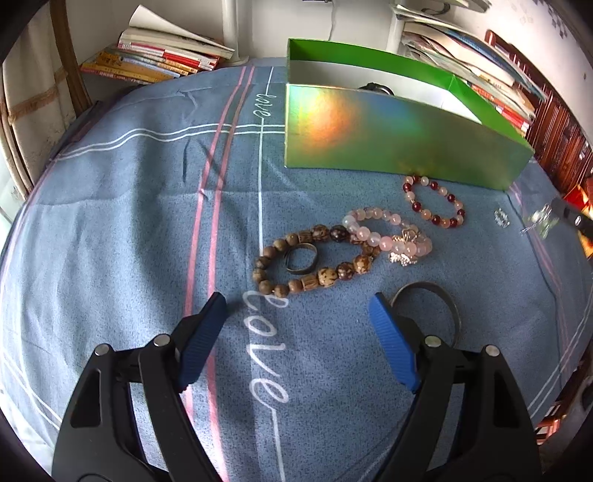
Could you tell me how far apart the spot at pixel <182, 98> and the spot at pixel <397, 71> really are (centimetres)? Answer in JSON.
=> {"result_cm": 32.4}
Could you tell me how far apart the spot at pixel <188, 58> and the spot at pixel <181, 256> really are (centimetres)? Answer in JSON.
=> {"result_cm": 37.6}
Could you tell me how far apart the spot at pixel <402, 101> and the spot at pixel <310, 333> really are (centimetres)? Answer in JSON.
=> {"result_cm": 15.6}
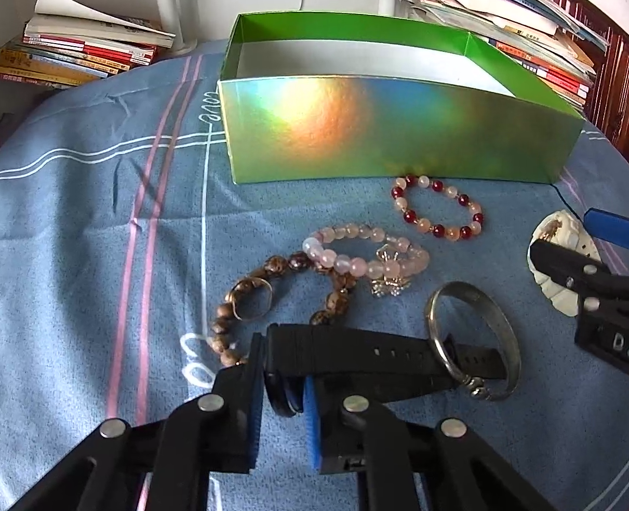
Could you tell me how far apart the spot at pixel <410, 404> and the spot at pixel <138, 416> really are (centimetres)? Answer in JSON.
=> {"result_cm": 11.8}
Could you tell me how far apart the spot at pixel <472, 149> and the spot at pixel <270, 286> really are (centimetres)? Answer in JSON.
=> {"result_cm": 16.3}
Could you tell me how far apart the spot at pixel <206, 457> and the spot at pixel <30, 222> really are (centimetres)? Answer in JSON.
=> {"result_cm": 23.6}
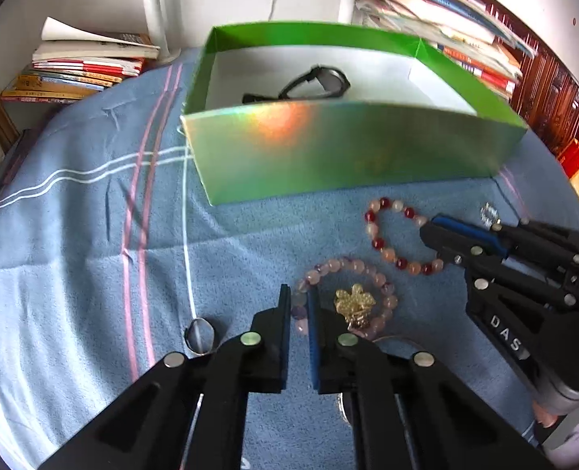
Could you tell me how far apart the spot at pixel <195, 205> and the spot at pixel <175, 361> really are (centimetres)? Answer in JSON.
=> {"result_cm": 11.7}
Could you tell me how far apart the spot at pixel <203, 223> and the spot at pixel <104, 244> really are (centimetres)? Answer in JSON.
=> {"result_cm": 8.2}
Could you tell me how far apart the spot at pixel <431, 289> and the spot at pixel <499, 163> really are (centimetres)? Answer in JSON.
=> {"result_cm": 15.8}
